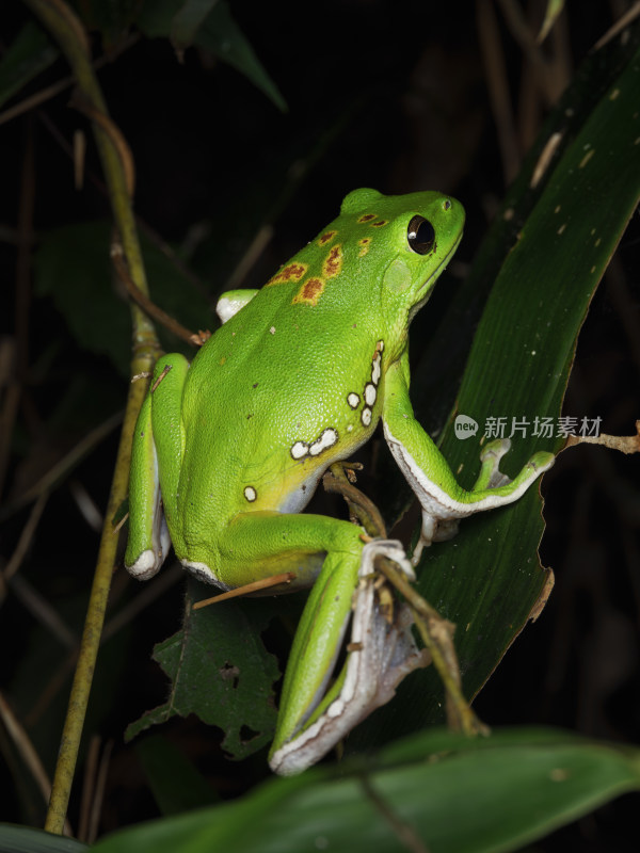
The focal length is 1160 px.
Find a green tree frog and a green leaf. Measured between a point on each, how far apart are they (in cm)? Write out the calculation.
Green tree frog: pixel (287, 440), depth ≈ 22.1 cm
Green leaf: pixel (220, 672), depth ≈ 24.2 cm
Offset in the image plane ≈ 5.1 cm
Depth offset = 24.2 − 22.1 = 2.1 cm
Distance = √(offset in the image plane² + depth offset²) = √(5.1² + 2.1²) = 5.5 cm
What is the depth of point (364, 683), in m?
0.190
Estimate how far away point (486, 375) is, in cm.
23.2
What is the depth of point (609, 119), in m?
0.254
